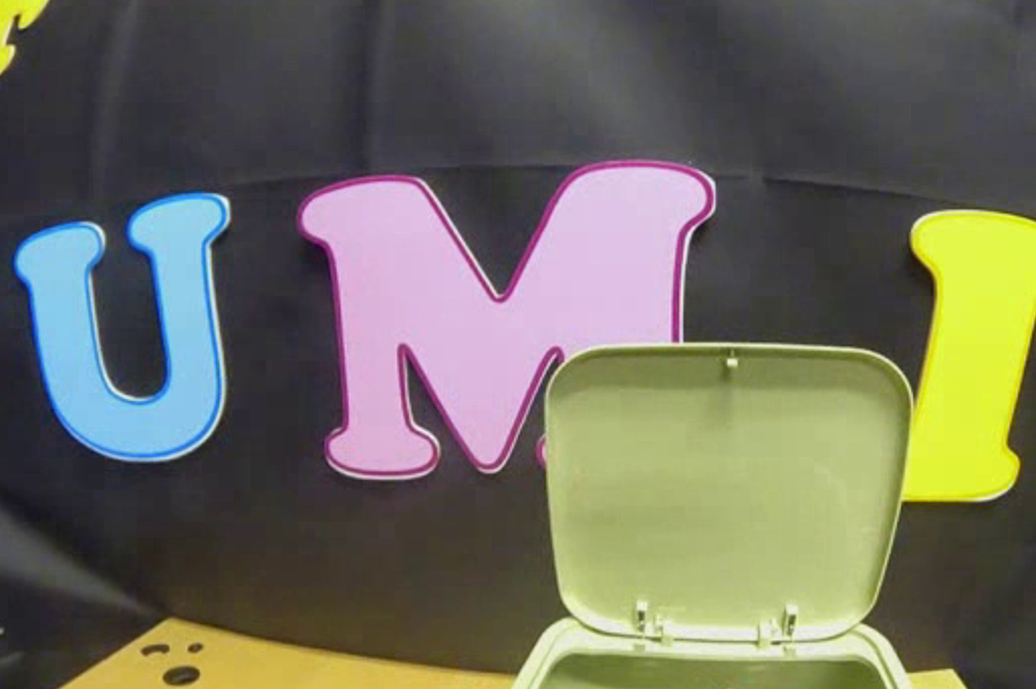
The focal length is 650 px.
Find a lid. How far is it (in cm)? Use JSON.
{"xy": [726, 446], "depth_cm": 32.7}
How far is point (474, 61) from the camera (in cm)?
45.0
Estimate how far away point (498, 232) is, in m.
0.494
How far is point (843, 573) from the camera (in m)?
0.339
